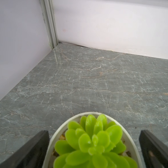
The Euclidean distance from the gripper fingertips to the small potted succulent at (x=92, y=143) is 0.9 in.
